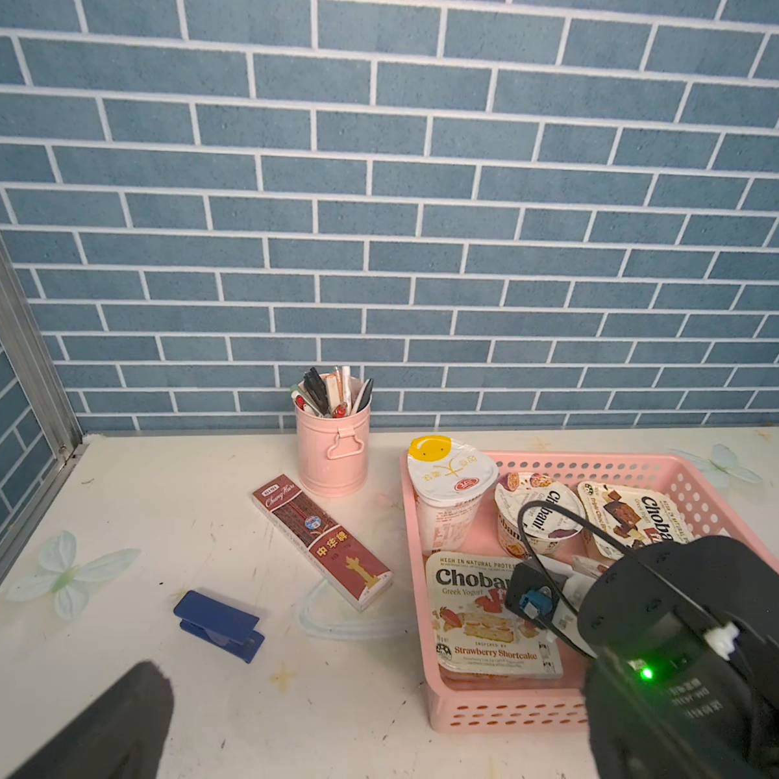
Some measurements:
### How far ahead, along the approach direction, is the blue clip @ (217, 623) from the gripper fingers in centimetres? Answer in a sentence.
I'd say 20.8 centimetres.

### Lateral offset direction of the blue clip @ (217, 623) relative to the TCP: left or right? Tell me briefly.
The blue clip @ (217, 623)? left.

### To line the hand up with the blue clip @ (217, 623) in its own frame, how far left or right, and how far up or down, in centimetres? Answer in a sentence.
The gripper should go 14.1 centimetres to the left and 24.2 centimetres down.

